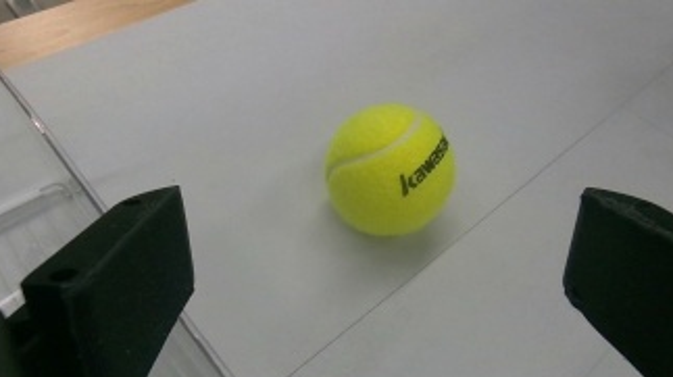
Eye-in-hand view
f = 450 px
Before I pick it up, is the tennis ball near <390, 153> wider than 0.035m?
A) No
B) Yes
B)
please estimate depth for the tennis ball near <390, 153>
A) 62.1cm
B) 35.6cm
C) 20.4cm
C)
